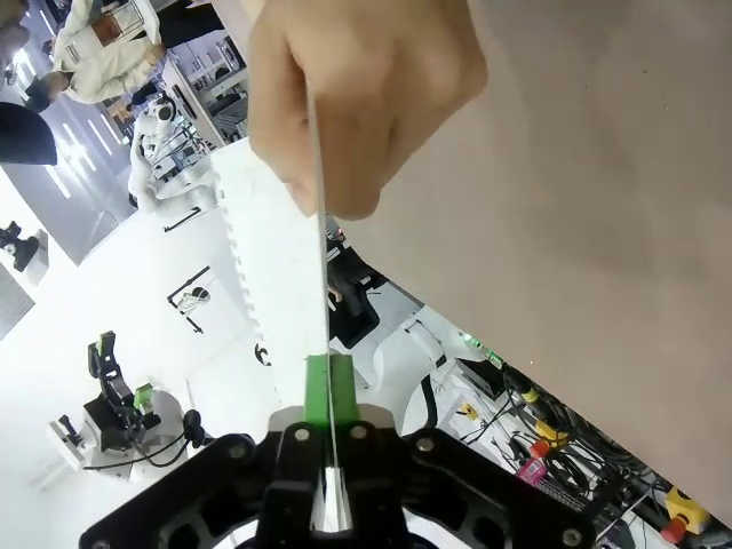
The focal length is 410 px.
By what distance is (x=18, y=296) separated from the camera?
7.846 ft

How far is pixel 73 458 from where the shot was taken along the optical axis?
411 mm

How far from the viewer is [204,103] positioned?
5.966 feet

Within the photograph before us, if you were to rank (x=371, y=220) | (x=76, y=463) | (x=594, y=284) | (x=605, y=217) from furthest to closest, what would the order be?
(x=371, y=220) > (x=76, y=463) > (x=594, y=284) > (x=605, y=217)

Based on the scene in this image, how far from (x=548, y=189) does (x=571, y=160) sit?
37 mm

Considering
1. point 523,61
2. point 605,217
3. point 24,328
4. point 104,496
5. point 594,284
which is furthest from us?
point 104,496

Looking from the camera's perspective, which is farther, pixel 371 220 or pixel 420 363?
pixel 420 363

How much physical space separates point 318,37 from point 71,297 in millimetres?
3386

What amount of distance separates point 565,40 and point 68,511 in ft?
13.660

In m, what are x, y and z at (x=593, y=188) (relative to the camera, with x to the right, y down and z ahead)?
(0.132, -0.056, 0.214)

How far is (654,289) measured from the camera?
0.213 metres

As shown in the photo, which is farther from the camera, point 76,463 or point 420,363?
point 420,363

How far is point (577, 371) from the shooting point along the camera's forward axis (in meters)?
0.363

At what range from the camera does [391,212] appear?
526 mm

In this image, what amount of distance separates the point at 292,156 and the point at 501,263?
288 millimetres

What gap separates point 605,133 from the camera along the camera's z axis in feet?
0.590

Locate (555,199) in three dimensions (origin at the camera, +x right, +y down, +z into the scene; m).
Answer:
(0.124, -0.056, 0.251)

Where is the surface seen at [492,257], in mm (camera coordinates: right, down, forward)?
(118, -25, 378)

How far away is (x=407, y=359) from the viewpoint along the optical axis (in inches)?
29.88

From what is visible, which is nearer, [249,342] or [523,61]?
[523,61]

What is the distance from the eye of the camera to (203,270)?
2805 millimetres

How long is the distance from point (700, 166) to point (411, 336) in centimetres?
65.3

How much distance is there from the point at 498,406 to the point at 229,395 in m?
2.205
